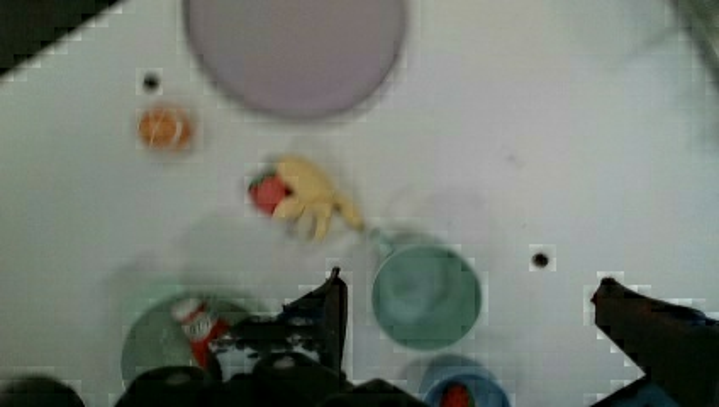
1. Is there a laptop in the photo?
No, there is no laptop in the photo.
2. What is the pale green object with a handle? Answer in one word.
Cup
3. Quick one: depth of the table located at (543, 153)?
60.3 centimetres
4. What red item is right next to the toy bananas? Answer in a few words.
A toy strawberry
